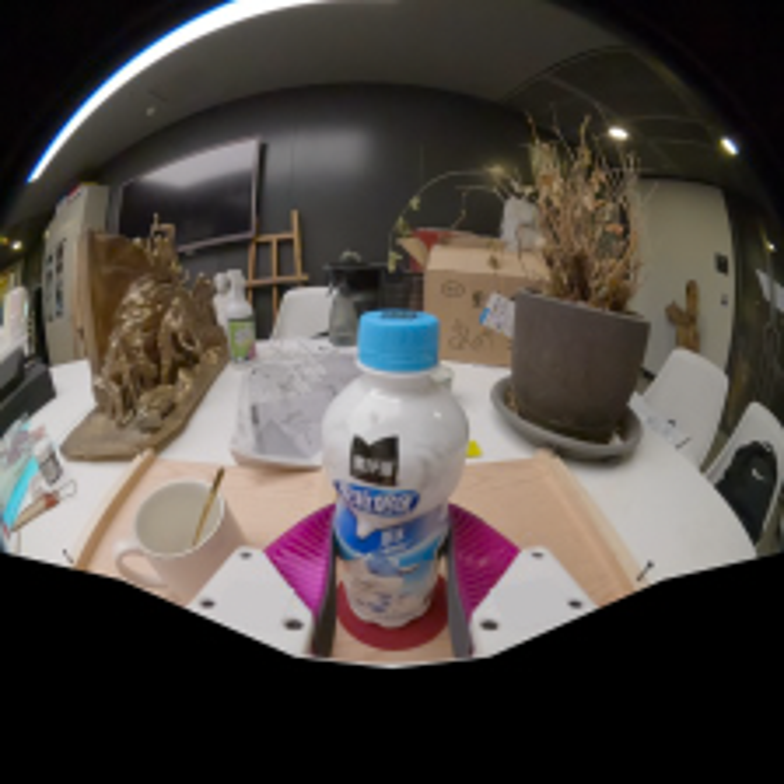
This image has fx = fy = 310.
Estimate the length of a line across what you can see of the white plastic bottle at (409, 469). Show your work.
True size: about 4.5 cm
Edge pixels: (327, 469), (460, 469)
Apparent size = 460 - 327 = 133 px
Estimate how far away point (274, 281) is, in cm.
205.6
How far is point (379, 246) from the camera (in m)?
2.135
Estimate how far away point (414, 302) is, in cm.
194.8
